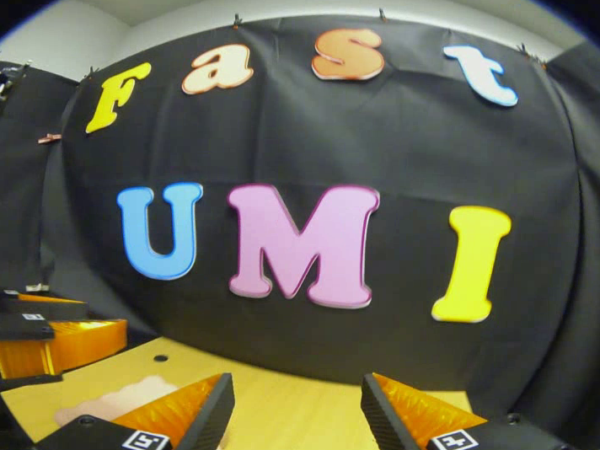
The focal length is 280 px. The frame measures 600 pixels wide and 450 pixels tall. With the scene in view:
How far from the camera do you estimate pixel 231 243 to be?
0.650 metres

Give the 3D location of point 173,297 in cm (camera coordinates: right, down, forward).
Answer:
(-38.4, 23.9, 71.4)

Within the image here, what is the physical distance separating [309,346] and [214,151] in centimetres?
63.5

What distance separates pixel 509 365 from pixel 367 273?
1.726 ft

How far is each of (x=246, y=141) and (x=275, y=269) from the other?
1.201ft

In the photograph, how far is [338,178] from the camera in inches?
22.81

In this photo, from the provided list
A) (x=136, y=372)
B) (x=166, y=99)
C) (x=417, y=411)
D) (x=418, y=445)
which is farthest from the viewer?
(x=166, y=99)

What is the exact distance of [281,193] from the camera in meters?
0.610

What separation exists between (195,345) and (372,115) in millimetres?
955

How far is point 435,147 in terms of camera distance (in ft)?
1.742

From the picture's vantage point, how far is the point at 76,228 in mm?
753

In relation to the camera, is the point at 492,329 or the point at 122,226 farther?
the point at 122,226

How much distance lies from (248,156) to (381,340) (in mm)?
606

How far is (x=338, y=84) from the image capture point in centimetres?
59.2

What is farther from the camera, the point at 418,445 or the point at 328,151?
the point at 328,151

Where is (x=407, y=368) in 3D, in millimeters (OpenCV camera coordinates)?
(282, 405, 551)

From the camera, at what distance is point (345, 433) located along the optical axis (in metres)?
0.415

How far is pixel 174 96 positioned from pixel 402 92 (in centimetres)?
66.6

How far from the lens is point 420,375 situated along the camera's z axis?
542 millimetres

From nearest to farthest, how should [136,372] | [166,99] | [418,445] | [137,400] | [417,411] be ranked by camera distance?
[418,445] → [417,411] → [137,400] → [136,372] → [166,99]

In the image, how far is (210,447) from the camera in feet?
0.228

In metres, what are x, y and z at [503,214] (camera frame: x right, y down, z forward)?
(0.465, -0.048, 0.485)
